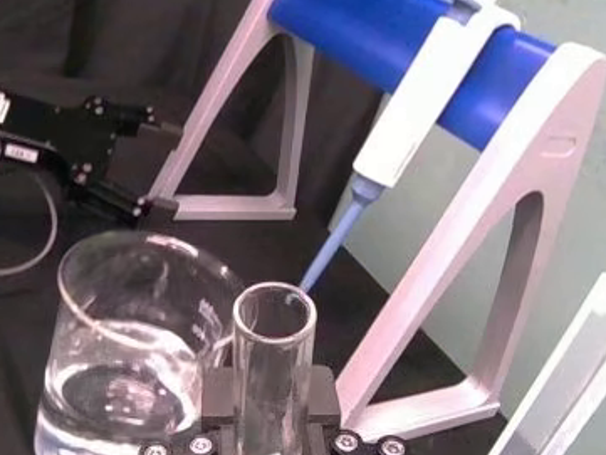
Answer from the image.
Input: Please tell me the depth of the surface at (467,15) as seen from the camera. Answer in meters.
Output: 0.376 metres.
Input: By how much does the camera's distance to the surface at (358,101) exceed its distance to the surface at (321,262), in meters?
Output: 0.597 metres.
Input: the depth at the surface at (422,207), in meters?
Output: 0.993 metres.
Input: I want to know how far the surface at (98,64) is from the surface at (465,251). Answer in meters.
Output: 0.660 metres.
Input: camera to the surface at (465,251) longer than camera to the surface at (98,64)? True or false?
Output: False.
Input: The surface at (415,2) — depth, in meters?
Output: 0.439 metres.
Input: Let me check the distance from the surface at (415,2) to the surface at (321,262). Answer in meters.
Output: 0.183 metres.
